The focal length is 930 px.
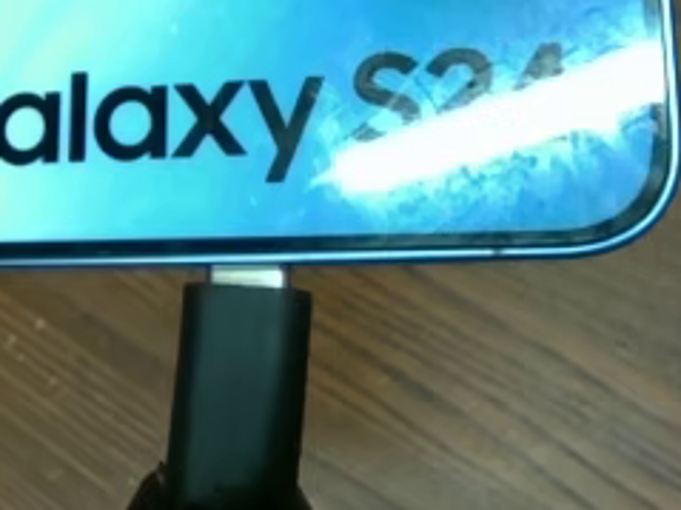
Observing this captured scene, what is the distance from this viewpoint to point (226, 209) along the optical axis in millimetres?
84

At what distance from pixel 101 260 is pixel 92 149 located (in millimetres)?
11

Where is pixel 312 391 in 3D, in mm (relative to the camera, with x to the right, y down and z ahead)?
(-10, 42, 290)

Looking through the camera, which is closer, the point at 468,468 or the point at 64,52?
the point at 64,52

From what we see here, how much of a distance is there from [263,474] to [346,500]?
20.2 centimetres

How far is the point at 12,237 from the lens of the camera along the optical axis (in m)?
0.086

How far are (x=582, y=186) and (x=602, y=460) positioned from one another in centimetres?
21.6

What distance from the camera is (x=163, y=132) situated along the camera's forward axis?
8.5 centimetres

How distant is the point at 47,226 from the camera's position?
8.5 centimetres

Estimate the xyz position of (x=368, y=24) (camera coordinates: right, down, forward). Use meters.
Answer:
(0.003, -0.021, 0.084)

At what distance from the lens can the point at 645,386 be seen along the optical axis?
287 mm

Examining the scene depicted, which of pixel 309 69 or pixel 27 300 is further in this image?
pixel 27 300

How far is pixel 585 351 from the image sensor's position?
291 millimetres

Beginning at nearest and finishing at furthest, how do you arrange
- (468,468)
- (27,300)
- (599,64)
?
(599,64), (468,468), (27,300)

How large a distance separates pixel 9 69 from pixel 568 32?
2.06 inches

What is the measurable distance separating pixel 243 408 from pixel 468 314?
0.215 m

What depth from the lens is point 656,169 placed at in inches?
3.22

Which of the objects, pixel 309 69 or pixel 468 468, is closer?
pixel 309 69

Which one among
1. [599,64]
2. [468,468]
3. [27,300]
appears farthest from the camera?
[27,300]

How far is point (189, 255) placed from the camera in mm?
84

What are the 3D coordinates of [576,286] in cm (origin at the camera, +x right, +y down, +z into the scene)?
(7.2, 0.9, 29.7)

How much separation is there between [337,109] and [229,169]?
11 mm

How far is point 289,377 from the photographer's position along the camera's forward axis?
87mm
